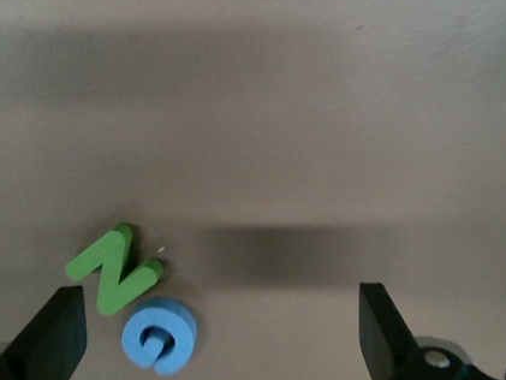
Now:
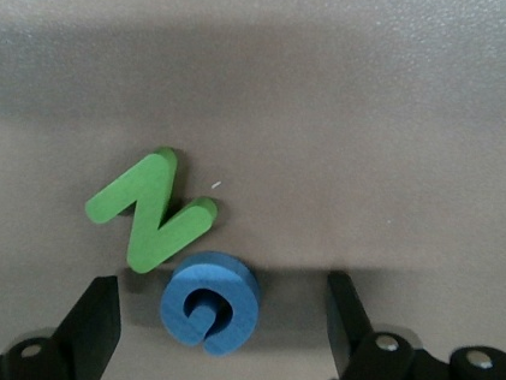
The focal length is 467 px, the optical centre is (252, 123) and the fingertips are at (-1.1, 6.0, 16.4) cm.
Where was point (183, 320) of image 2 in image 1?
[139, 348]
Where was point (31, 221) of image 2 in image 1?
[26, 277]
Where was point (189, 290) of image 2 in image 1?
[142, 327]
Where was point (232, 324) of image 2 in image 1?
[175, 350]
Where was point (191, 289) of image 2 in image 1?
[144, 326]
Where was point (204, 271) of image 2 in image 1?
[153, 313]
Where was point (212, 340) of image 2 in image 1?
[161, 363]
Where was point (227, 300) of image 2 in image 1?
[171, 334]
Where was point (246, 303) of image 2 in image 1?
[185, 335]
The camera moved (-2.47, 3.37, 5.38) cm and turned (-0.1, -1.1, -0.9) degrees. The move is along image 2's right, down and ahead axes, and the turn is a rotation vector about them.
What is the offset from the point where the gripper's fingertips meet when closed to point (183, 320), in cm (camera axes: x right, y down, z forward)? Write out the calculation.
Same point in image 1: (139, 348)
Lens distortion: small
Corrected for the turn = (139, 348) rotated by (0.1, 1.1, 0.9) degrees = (145, 344)
Shift in x = 145 - 183 = -38 px
Pixels from centre = 145 - 252 = -107 px
Depth = (focal length · move right - pixels from centre · move ahead) / shift = (467 · (-2.47) - (-107) · 5.38) / (-38) = (-1153.49 - (-575.66)) / (-38) = -577.83 / (-38) = 15.2 cm
Right of the camera = (x - centre x) · depth / focal length = (183 - 252) · 15.2 / 467 = -2.2 cm
Down from the camera = (y - centre y) · depth / focal length = (320 - 123) · 15.2 / 467 = 6.4 cm
From the fingertips = (right, down, depth) - fingertips = (-2.2, 6.4, 15.2) - (-1.1, 6.0, 16.4) = (-1.1, 0.4, -1.2) cm
Between the fingers? yes
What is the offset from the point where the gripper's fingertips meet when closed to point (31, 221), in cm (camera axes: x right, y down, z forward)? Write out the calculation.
Same point in image 1: (26, 277)
Lens distortion: small
Corrected for the turn = (26, 277) rotated by (0.1, 1.1, 0.9) degrees = (35, 271)
Shift in y = 271 - 221 = 50 px
Pixels from centre = 271 - 123 = 148 px
Depth = (focal length · move down - pixels from centre · move ahead) / shift = (467 · 3.37 - 148 · 5.38) / 50 = (1573.79 - 796.24) / 50 = 777.55 / 50 = 15.6 cm
Right of the camera = (x - centre x) · depth / focal length = (31 - 252) · 15.6 / 467 = -7.4 cm
Down from the camera = (y - centre y) · depth / focal length = (221 - 123) · 15.6 / 467 = 3.3 cm
From the fingertips = (right, down, depth) - fingertips = (-7.4, 3.3, 15.6) - (-1.1, 6.0, 16.4) = (-6.3, -2.7, -0.8) cm
Between the fingers? no
